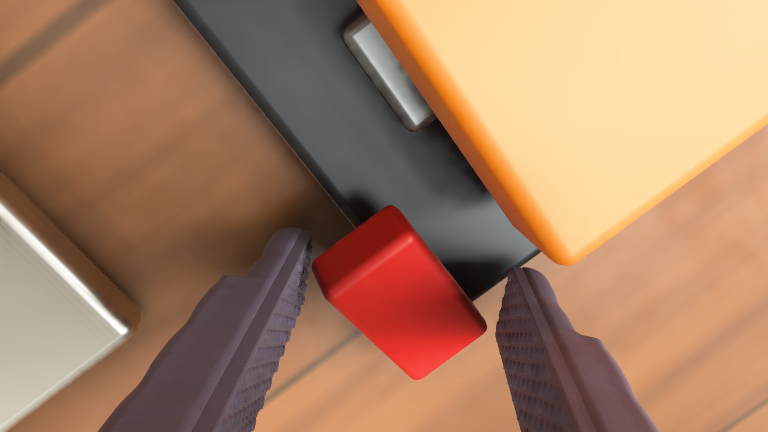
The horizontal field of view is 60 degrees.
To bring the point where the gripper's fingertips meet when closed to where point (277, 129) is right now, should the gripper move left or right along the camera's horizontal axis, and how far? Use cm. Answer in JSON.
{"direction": "left", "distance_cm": 3.7}

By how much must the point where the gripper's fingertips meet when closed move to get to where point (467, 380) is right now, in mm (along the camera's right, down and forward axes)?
(23, 38, 33)

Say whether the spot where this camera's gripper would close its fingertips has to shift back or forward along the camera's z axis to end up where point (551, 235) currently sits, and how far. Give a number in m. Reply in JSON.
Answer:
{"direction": "back", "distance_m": 0.050}

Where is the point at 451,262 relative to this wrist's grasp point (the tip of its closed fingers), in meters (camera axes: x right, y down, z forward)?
(0.015, -0.007, 0.002)

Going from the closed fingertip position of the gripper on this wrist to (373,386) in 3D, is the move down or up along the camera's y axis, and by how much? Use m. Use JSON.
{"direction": "down", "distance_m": 0.039}

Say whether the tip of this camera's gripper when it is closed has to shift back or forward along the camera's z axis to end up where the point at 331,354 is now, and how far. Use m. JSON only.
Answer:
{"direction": "forward", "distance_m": 0.021}

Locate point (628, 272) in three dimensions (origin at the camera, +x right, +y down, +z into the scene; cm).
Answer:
(8.7, 2.0, 23.7)

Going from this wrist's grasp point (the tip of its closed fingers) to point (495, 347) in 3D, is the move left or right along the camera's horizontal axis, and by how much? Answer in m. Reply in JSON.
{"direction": "right", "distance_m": 0.033}

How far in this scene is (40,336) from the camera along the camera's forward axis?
193 mm

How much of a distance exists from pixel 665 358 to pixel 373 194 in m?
0.135

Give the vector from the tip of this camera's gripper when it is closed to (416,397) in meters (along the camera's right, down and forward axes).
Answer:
(0.005, 0.044, 0.031)

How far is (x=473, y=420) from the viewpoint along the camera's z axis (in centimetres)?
24.5

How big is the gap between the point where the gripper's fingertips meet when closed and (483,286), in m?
0.026

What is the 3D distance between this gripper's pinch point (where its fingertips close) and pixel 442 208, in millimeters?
26

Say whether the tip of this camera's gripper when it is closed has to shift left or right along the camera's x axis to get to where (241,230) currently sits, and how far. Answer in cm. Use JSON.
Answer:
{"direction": "left", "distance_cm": 5.2}

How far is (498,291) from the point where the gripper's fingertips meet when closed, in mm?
41

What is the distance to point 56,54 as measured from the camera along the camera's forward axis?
0.612ft

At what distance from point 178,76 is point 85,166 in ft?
0.127

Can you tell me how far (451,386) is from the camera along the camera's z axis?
0.239 m

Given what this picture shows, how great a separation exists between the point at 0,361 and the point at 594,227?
17.0cm
